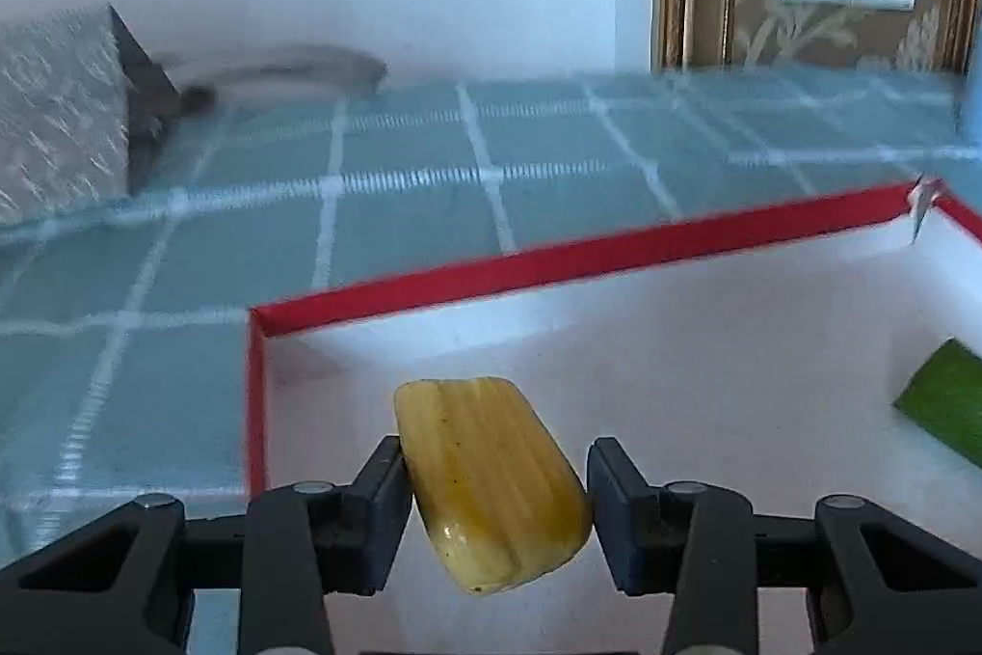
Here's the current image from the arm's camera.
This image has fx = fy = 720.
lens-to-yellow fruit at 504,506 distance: 12.2 cm
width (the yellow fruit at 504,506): 2.8 cm
